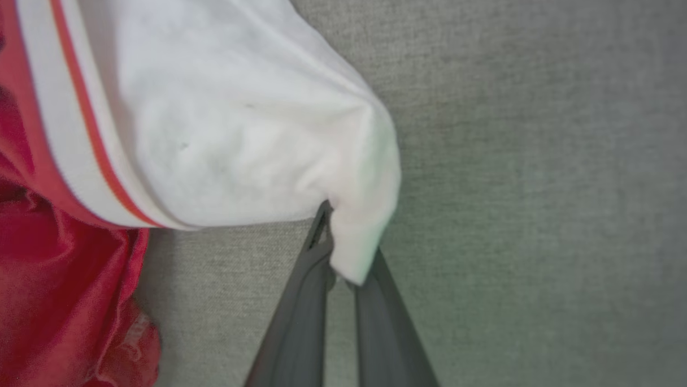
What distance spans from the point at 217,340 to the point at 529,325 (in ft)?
0.411

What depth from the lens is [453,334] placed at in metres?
0.103

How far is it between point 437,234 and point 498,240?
2.1cm

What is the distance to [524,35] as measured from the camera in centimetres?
8.7

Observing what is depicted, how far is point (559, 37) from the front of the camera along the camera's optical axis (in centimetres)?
8.5

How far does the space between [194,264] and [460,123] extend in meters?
0.116

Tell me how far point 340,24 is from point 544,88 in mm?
71

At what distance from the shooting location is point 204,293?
0.378 feet

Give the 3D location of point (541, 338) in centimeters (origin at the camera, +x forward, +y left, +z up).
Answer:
(9.6, -6.9, -5.1)

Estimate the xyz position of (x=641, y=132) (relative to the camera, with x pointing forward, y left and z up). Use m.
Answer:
(0.082, -0.092, 0.019)

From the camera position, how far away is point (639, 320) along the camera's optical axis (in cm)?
8.3

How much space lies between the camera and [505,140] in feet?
0.302

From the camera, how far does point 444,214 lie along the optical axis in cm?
9.8

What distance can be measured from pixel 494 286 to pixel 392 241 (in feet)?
0.126

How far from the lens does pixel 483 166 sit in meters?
0.094

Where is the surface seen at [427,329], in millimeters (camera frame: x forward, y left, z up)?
(104, -31, -51)

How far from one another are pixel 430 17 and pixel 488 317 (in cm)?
10.6

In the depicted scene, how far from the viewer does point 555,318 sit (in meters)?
0.094
